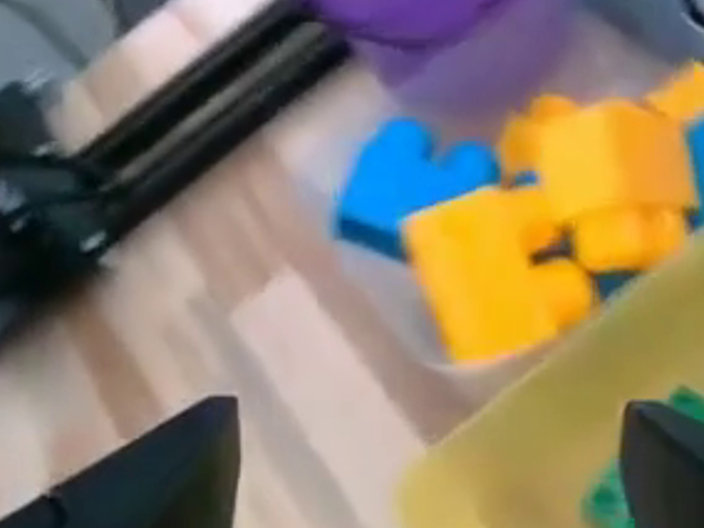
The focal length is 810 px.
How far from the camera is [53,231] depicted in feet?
1.594

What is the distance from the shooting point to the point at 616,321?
30.0 centimetres

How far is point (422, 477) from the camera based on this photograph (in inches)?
11.60

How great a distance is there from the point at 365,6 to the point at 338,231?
10.3cm

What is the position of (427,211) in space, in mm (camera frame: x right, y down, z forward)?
(29, -20, 310)

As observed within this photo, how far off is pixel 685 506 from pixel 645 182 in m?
0.230

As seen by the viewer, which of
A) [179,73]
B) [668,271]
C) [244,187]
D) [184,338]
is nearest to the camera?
[668,271]

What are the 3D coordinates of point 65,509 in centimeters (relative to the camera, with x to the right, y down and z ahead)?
(-2.5, 2.2, 7.1)

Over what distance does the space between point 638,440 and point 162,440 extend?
5.8 cm

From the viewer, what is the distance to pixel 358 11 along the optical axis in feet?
1.220

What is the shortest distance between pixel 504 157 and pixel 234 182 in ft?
0.661

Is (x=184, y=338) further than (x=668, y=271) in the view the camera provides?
Yes

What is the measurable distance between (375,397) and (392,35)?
171 millimetres

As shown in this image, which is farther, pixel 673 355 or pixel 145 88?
pixel 145 88

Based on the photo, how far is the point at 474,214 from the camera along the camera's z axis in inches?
12.11

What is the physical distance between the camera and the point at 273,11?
54.8 cm

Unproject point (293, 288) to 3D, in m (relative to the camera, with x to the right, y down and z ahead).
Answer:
(-0.032, 0.014, 0.444)

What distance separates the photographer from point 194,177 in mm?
519

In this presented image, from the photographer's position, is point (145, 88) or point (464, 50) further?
point (145, 88)

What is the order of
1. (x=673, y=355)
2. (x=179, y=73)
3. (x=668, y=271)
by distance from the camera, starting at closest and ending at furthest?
1. (x=668, y=271)
2. (x=673, y=355)
3. (x=179, y=73)

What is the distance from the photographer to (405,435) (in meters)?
0.373

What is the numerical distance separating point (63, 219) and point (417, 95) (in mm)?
238

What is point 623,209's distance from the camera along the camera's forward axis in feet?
0.967
